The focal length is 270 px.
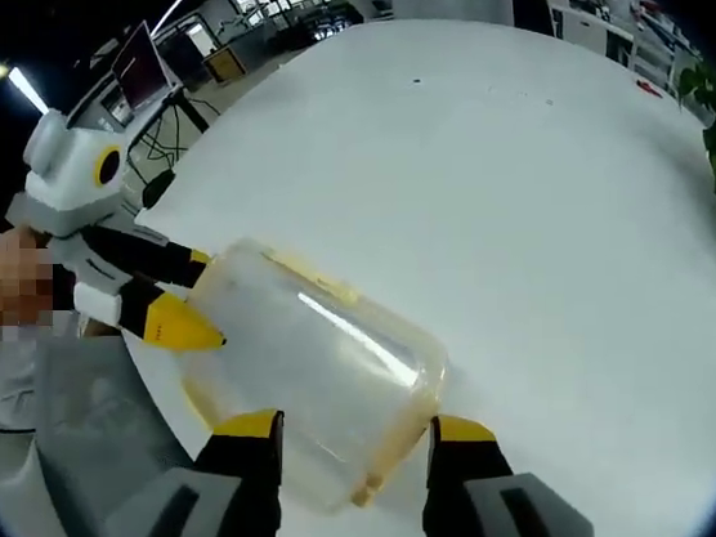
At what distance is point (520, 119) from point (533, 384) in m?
0.310

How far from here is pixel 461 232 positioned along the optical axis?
0.220 m

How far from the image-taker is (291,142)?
36.5cm

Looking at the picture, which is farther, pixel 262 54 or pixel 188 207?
pixel 262 54

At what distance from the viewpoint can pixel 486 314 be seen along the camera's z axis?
0.183 metres

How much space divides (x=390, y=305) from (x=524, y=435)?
145 mm

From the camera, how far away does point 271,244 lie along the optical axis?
277 mm

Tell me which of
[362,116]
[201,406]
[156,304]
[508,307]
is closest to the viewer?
[156,304]

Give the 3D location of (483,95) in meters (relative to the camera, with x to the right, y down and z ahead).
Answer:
(0.183, -0.251, 0.304)

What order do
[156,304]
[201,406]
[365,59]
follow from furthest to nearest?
[365,59], [201,406], [156,304]

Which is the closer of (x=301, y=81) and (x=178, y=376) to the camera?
(x=178, y=376)

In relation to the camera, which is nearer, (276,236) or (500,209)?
(500,209)

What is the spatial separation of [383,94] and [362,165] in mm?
176

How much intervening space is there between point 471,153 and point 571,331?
20.2cm

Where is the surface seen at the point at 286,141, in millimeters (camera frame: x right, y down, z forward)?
(-107, -196, 372)

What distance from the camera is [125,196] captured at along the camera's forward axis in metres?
1.334

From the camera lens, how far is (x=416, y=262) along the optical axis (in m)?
0.219

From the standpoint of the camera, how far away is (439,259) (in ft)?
0.704

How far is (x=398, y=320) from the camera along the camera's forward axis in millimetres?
202

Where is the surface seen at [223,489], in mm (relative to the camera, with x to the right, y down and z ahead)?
(-32, 53, 43)

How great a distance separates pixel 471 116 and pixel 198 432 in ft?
1.567

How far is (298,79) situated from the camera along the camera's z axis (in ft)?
1.697

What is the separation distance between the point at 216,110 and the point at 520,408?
4.027m
